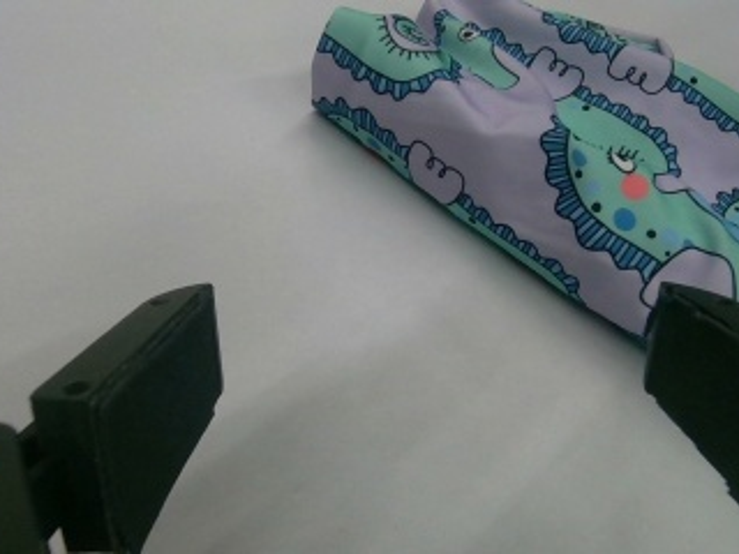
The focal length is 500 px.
[request] What's the range from the camera to the point at x=599, y=278 (centimeters)?
[reply] From the lens, the point at x=599, y=278 is about 15.1 centimetres away.
[request] What's the range from the camera to the point at x=292, y=155 (centimeters)?
[reply] From the lens, the point at x=292, y=155 is about 18.0 centimetres away.
[request] What's the range from the camera to the point at x=192, y=340 (centimeters)?
[reply] From the lens, the point at x=192, y=340 is about 8.2 centimetres away.
[request] What's the range from the camera to the point at x=220, y=428 (centimeters)?
[reply] From the lens, the point at x=220, y=428 is about 12.1 centimetres away.
[request] What's the range from the camera to the point at x=51, y=54 (centimeters)?
[reply] From the lens, the point at x=51, y=54 is about 18.9 centimetres away.
[request] What's the range from the camera to the point at x=426, y=153 (centimeters)?
[reply] From the lens, the point at x=426, y=153 is about 17.1 centimetres away.
[request] In this picture, how far from the camera is the point at x=172, y=84 (centimeters)?
[reply] The range from the camera to the point at x=172, y=84 is 19.1 centimetres.
[request] The point at x=51, y=54 from the point at x=172, y=84, distance (centimeters)?
[reply] The direct distance between the point at x=51, y=54 and the point at x=172, y=84 works out to 4.5 centimetres.
